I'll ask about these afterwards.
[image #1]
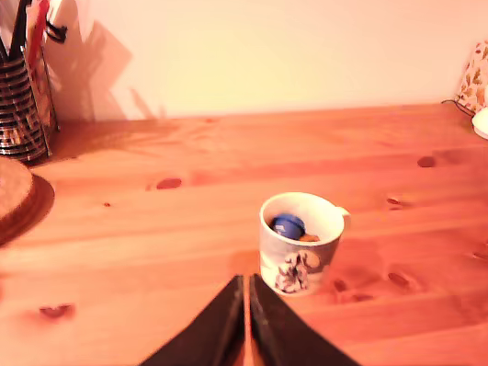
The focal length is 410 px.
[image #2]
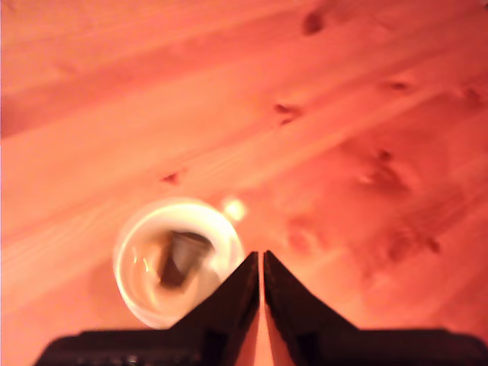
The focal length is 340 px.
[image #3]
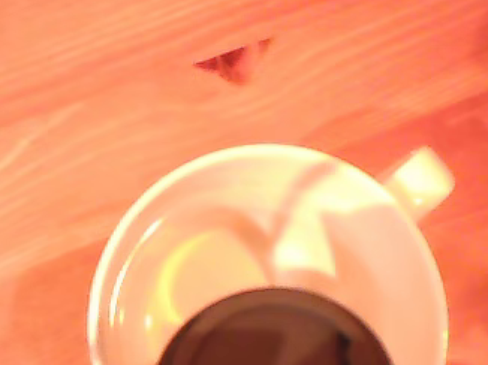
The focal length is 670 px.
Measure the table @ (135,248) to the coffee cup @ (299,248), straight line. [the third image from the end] Estimated: 8.0 inches.
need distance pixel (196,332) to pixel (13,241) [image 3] Close to 5.6 inches.
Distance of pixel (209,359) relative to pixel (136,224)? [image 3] About 2.4 inches.
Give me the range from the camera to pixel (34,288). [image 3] Around 8.7 inches.
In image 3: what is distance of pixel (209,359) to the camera It's 3.8 inches away.
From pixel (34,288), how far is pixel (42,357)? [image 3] Best guess: 0.9 inches.
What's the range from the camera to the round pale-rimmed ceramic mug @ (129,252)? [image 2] About 9.0 inches from the camera.
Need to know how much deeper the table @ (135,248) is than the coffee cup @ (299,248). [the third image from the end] 3.7 inches, approximately.
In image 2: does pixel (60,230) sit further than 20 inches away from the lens Nope.
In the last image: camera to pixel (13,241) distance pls 8.8 inches or so.
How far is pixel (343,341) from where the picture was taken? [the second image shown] Estimated at 2.1 inches.
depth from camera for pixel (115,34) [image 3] I'd estimate 9.5 inches.
